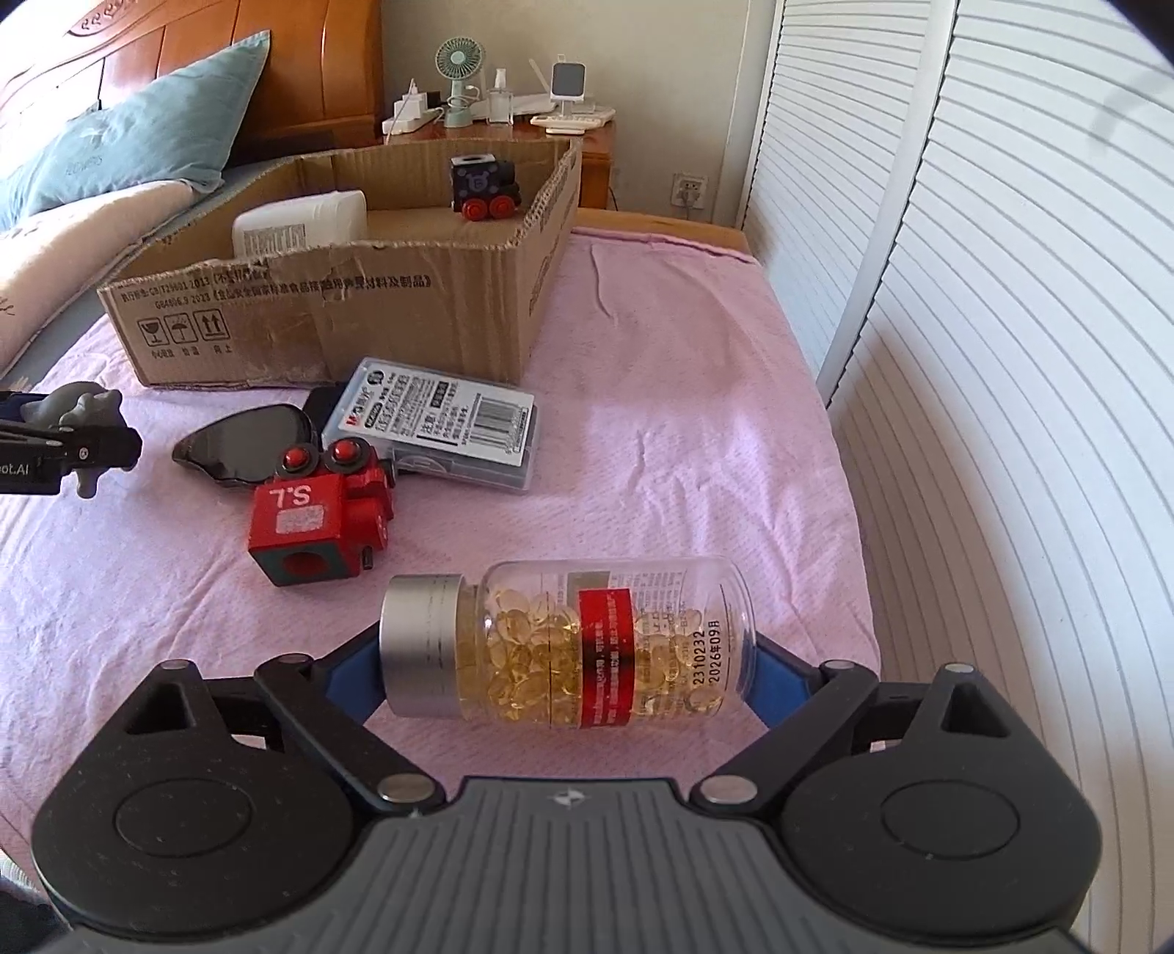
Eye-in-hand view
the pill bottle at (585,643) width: 3.7 cm
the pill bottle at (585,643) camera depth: 10.7 cm
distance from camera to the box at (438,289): 20.9 cm
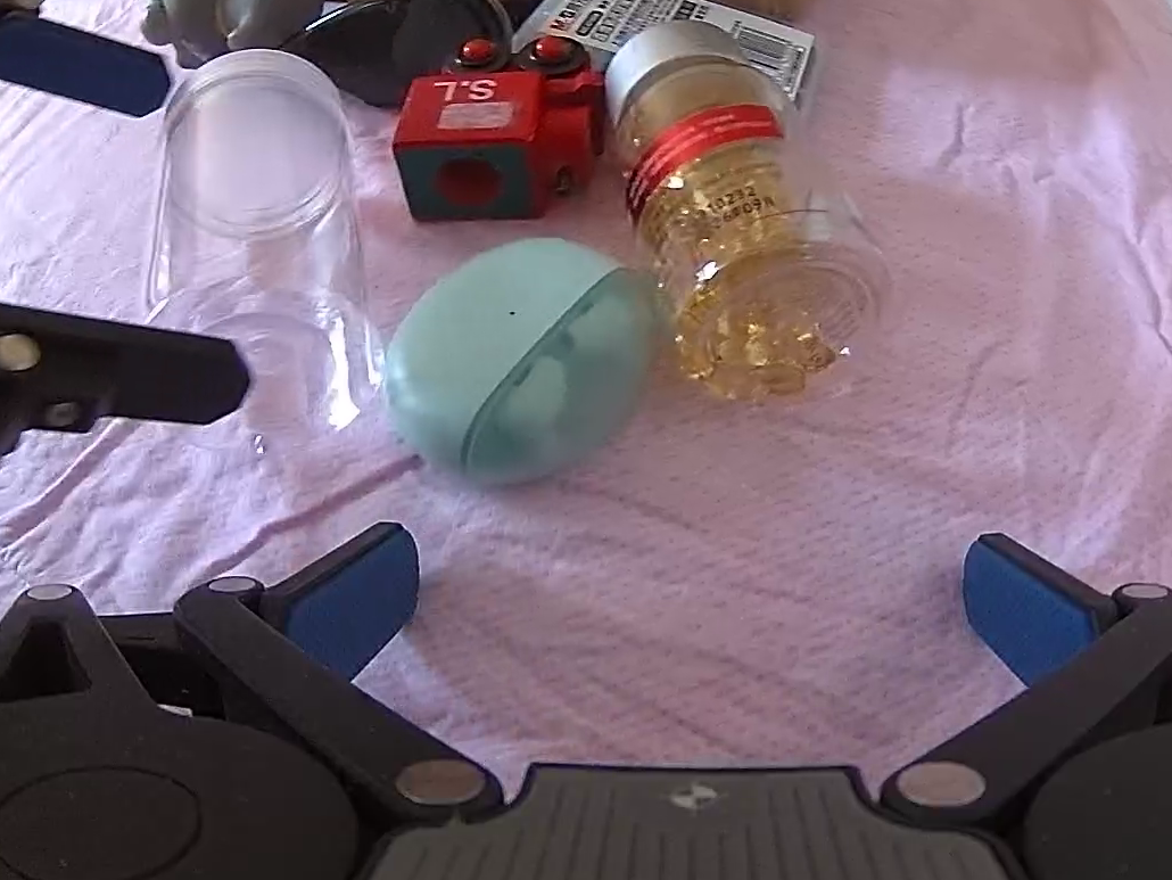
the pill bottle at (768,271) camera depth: 14.9 cm
